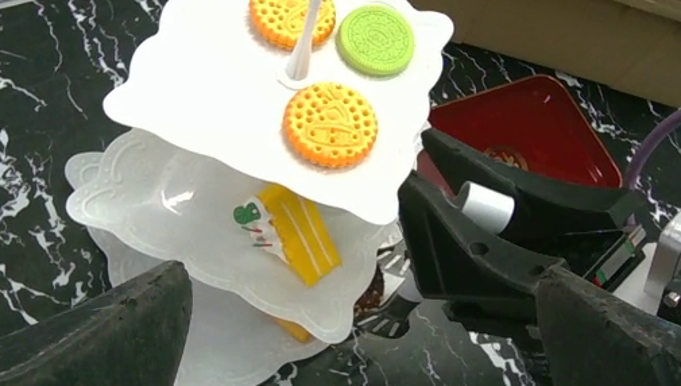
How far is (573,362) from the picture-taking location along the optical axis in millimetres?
118

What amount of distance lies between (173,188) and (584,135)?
1.592 feet

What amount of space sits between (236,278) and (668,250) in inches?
10.03

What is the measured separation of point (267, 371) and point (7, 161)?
0.295 m

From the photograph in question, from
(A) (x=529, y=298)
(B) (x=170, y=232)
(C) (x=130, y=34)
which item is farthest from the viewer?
(C) (x=130, y=34)

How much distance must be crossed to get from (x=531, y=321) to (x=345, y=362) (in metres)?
0.274

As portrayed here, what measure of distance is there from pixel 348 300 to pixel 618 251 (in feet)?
0.600

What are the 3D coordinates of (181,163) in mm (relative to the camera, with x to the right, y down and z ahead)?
(-106, -19, 399)

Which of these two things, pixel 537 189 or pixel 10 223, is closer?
pixel 537 189

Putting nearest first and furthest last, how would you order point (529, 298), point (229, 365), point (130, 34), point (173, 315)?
point (173, 315)
point (529, 298)
point (229, 365)
point (130, 34)

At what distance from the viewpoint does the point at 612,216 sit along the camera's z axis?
0.858ft

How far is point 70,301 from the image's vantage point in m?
0.487

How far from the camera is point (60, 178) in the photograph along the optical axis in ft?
1.731

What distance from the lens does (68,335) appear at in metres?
0.095

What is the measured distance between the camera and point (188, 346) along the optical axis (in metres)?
0.476

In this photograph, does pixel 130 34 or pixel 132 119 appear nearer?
pixel 132 119

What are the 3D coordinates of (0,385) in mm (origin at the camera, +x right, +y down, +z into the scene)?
(-43, 24, 75)

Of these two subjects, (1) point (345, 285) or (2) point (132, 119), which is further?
(1) point (345, 285)

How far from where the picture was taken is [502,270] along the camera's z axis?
0.257m

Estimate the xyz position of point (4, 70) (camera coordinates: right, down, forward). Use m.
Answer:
(-0.314, -0.114, 0.560)

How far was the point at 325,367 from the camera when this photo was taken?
50.6 centimetres

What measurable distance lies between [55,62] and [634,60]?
61.4 centimetres

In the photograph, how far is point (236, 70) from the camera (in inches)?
11.94
